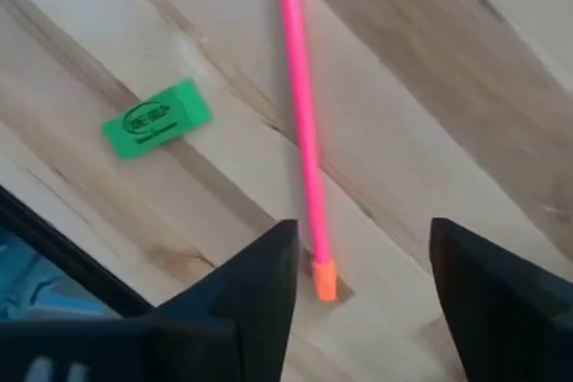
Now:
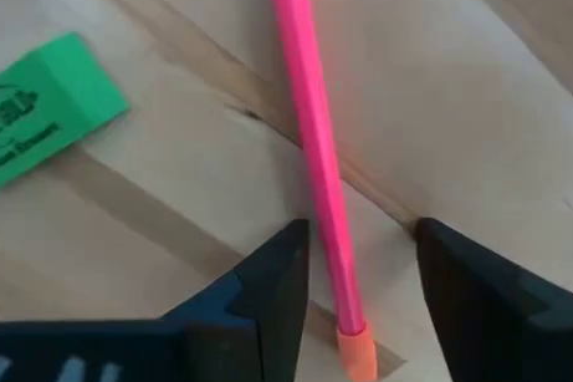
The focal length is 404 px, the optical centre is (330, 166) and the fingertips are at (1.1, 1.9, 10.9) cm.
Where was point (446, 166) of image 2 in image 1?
[383, 170]
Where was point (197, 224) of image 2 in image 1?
[242, 190]
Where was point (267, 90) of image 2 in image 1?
[284, 116]
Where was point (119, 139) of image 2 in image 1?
[204, 135]
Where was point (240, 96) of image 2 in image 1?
[269, 118]
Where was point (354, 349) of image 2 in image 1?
[322, 273]
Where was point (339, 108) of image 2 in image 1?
[322, 130]
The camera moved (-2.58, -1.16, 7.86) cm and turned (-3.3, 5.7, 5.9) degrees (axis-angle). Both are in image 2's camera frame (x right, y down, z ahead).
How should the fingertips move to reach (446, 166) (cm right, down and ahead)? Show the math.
In image 1: (383, 170)
Lens distortion: small
With the camera's turn undone = (383, 170) rotated by (3.3, -5.7, -5.9) degrees = (342, 143)
Shift in x = 342 - 446 = -104 px
Pixels from centre = 342 - 330 = 12 px
Depth = (focal length * move right - pixels from centre * move ahead) / shift = (404 * (-2.58) - 12 * 7.86) / (-104) = (-1042.32 - 94.32) / (-104) = -1136.64 / (-104) = 10.9 cm
Right of the camera = (x - centre x) * depth / focal length = (446 - 330) * 10.9 / 404 = 3.1 cm
Down from the camera = (y - centre y) * depth / focal length = (166 - 166) * 10.9 / 404 = 0.0 cm
Offset = (right, down, depth) - fingertips = (3.1, 0.0, 10.9) - (1.1, 1.9, 10.9) = (2.0, -1.9, 0.0) cm
Is that point where the fingertips would close? maybe
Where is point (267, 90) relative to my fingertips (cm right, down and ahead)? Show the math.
In image 1: (284, 116)
Lens distortion: small
With the camera's turn undone = (284, 116) rotated by (3.3, -5.7, -5.9) degrees = (236, 98)
Shift in x = 236 - 267 = -31 px
Pixels from centre = 236 - 330 = -94 px
Depth = (focal length * move right - pixels from centre * move ahead) / shift = (404 * (-2.58) - (-94) * 7.86) / (-31) = (-1042.32 - (-738.84)) / (-31) = -303.48 / (-31) = 9.8 cm
Right of the camera = (x - centre x) * depth / focal length = (267 - 330) * 9.8 / 404 = -1.5 cm
Down from the camera = (y - centre y) * depth / focal length = (90 - 166) * 9.8 / 404 = -1.8 cm
Offset = (right, down, depth) - fingertips = (-1.5, -1.8, 9.8) - (1.1, 1.9, 10.9) = (-2.6, -3.7, -1.1) cm
Is that point where the fingertips would close? no
